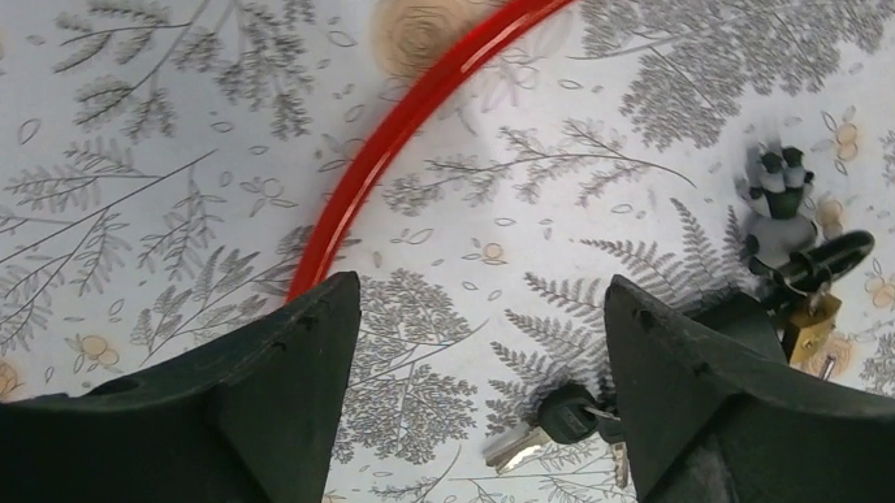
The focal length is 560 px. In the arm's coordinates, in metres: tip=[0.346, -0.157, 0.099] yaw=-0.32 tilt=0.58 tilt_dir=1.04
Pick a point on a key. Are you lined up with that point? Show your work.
Key: pixel (544, 428)
Going straight down, the gripper lands at: (453, 193)
Gap right in the image ≈ 0.041 m
Gap up in the image ≈ -0.117 m
Image right, in the arm's axes = (cos(yaw), sin(yaw)) = (cos(-0.32), sin(-0.32)) = (0.949, -0.315)
Image up, in the arm's axes = (-sin(yaw), cos(yaw)) = (0.315, 0.949)
Move = gap right × image right + gap up × image up = 0.041 × (0.949, -0.315) + (-0.117) × (0.315, 0.949) = (0.002, -0.124) m
New position = tip + move = (0.346, -0.157) + (0.002, -0.124) = (0.348, -0.281) m
Length of the move = √(0.002² + (-0.124)²) = 0.124 m
Lined up (within 0.02 m)? 0.124 ≥ 0.02, so no
